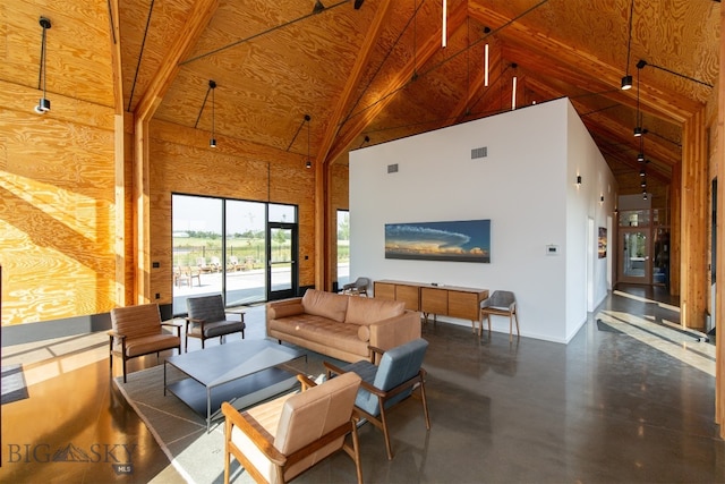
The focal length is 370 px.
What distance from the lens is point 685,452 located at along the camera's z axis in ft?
10.4

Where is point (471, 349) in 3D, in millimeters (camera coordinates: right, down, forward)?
(1688, 1661, 5711)

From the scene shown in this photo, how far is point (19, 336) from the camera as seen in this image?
6043 millimetres

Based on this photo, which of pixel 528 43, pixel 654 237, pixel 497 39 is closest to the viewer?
pixel 528 43

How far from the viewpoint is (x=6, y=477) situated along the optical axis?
2893mm

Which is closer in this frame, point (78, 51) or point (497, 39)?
point (78, 51)

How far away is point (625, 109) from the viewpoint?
9.03 meters

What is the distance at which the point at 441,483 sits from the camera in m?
2.84

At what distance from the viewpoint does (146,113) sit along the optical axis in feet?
22.8

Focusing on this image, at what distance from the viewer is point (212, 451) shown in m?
3.21

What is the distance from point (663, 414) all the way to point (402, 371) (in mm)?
2826

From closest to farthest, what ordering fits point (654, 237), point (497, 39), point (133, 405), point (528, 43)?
point (133, 405)
point (528, 43)
point (497, 39)
point (654, 237)

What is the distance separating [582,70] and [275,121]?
21.4ft

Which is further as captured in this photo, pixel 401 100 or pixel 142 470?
pixel 401 100

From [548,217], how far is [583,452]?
394 centimetres

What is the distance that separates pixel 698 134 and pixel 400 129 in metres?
6.71

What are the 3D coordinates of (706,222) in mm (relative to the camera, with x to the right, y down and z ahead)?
(6441, -361, 6930)

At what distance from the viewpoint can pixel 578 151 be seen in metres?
6.85

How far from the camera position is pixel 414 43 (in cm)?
846

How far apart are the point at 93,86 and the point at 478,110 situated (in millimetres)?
9557

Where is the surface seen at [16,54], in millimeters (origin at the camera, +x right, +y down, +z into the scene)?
(-5325, -2876, 5691)

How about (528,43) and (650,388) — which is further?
(528,43)

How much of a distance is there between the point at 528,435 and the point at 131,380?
4510 mm
